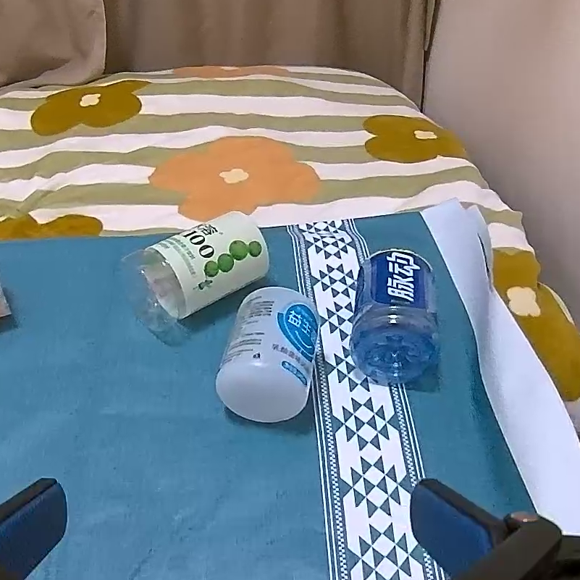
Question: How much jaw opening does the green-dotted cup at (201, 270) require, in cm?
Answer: 5.8 cm

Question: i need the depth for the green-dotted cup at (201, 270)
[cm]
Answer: 39.5 cm

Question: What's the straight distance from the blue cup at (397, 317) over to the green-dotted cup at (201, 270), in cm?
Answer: 14.5 cm

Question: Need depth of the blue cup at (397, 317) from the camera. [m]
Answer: 0.348 m

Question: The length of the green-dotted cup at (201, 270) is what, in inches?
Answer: 4.5 in

